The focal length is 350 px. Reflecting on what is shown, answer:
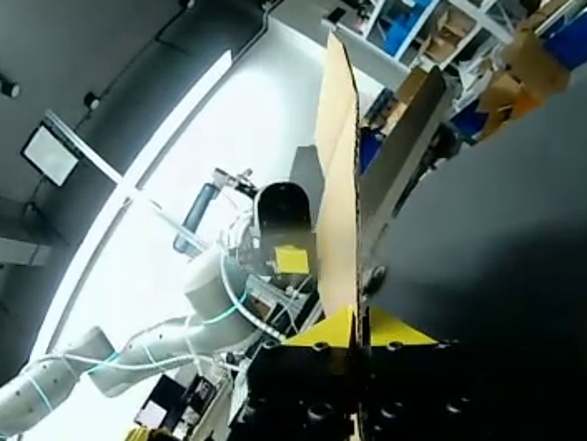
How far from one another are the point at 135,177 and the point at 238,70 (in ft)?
5.168

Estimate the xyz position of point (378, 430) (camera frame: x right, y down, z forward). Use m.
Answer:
(0.015, 0.045, 0.063)

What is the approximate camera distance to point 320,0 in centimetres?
348.8

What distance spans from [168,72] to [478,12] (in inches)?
121.55

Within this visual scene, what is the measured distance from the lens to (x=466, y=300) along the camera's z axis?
0.335 meters

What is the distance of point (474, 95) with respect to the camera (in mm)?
2385

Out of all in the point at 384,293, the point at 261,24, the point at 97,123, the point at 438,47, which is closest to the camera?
the point at 384,293

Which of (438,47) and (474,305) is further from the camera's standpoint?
(438,47)

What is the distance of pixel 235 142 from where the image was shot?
3461 mm

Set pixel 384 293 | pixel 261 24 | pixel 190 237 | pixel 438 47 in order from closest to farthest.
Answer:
pixel 384 293 < pixel 190 237 < pixel 438 47 < pixel 261 24

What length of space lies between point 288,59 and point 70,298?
350.4cm

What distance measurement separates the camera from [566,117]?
1.013ft

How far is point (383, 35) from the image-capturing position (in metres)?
3.244

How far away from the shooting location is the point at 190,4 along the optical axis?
3.203 metres

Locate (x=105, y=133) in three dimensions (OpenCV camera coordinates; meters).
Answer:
(-2.053, -0.845, 3.293)

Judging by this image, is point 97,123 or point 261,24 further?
point 261,24

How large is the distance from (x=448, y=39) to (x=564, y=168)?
2.979 metres

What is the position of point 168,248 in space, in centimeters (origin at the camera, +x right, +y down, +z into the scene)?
(-122.0, 28.7, 326.0)

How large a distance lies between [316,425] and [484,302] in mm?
297

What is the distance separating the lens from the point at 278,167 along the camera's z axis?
3469mm

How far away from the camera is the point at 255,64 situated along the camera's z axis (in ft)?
11.778

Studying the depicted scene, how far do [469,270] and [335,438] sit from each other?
358mm

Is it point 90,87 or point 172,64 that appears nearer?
point 90,87
